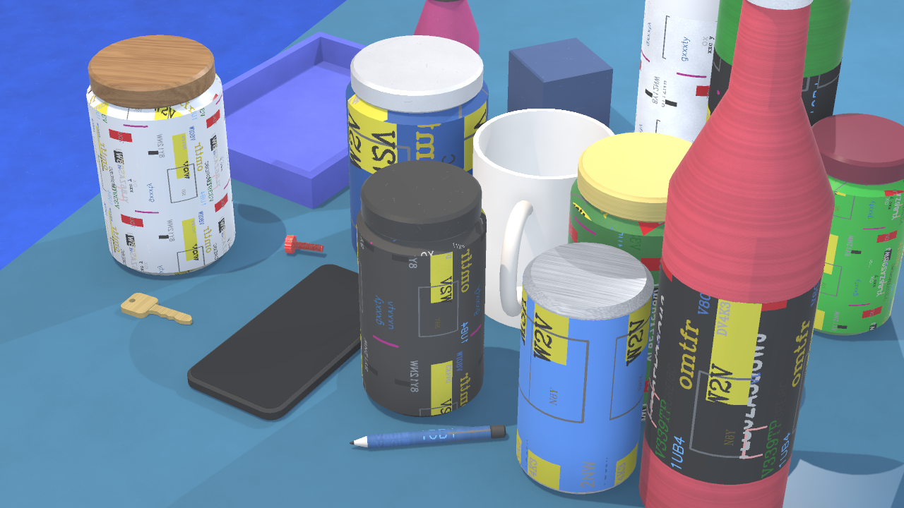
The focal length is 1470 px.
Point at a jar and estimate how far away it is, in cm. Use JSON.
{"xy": [421, 287], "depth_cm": 77.5}
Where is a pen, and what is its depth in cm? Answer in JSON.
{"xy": [431, 437], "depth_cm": 80.8}
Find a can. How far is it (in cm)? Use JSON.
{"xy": [583, 366], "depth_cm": 72.7}
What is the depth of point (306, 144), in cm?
109.0
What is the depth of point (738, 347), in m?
0.681
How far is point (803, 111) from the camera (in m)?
0.647
